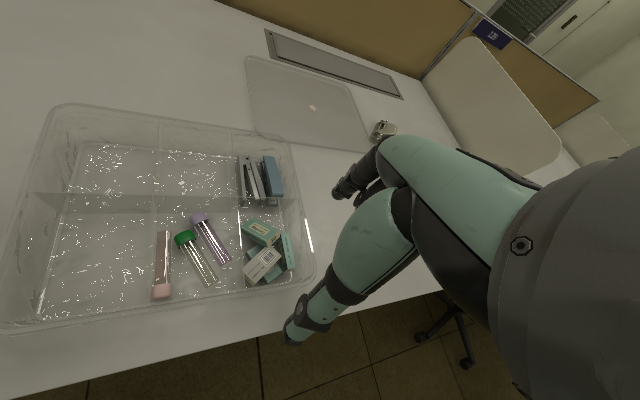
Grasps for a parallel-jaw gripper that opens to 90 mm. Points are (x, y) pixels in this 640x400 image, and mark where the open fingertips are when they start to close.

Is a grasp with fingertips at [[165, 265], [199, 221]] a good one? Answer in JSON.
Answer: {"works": false, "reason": "blocked"}

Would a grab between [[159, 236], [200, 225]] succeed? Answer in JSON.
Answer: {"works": false, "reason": "slips"}

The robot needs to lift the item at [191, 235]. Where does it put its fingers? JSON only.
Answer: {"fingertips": [[177, 230], [190, 253]]}

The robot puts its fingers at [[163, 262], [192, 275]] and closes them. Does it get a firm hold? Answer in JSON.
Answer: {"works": false, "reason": "misses"}

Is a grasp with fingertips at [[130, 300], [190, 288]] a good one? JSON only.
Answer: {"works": true}

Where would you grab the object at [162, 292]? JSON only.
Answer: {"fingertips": [[141, 298], [182, 290]]}

